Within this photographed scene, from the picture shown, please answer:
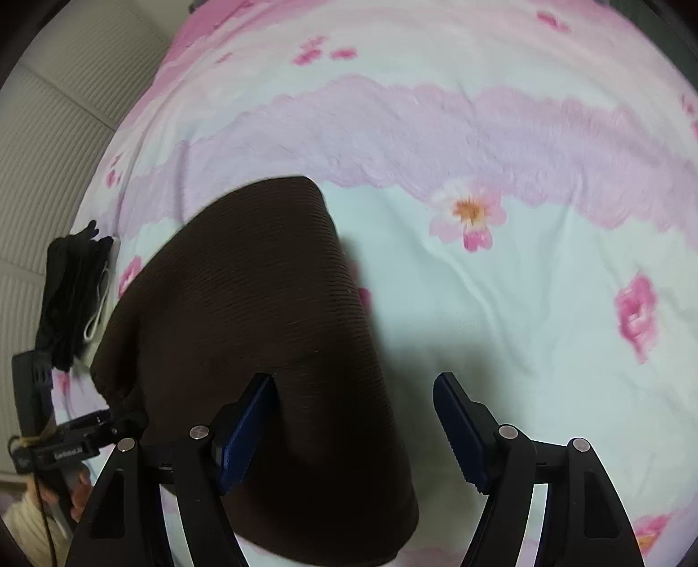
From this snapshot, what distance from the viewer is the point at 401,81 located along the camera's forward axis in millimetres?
215

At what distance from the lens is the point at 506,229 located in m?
0.169

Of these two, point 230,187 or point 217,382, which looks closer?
point 217,382

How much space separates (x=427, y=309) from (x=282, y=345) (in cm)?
9.6

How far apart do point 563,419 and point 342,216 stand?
0.214 m

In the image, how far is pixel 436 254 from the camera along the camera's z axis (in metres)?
0.179

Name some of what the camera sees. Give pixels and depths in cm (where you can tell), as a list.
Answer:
- white cord (89, 332)
- pants (261, 315): 12.1 cm
- ribbed wall (41, 163)

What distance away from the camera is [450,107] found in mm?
202

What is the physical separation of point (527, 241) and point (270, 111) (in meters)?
0.276

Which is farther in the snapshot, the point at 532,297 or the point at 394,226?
the point at 394,226

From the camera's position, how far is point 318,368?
0.357 feet

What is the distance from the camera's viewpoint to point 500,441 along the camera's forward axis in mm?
63

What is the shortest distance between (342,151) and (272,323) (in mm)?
171

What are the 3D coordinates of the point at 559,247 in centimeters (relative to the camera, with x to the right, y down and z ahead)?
(14.6, -2.8, 15.3)

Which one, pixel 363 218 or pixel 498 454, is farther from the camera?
pixel 363 218

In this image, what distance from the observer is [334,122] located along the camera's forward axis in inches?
9.00

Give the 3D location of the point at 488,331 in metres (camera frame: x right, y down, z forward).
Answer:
(0.086, 0.029, 0.156)

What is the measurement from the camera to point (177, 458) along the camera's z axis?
5.4 cm
